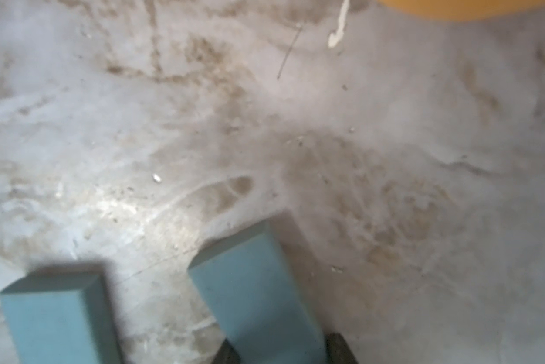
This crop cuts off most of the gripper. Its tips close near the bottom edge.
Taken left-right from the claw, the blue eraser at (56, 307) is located 6.3 centimetres left.
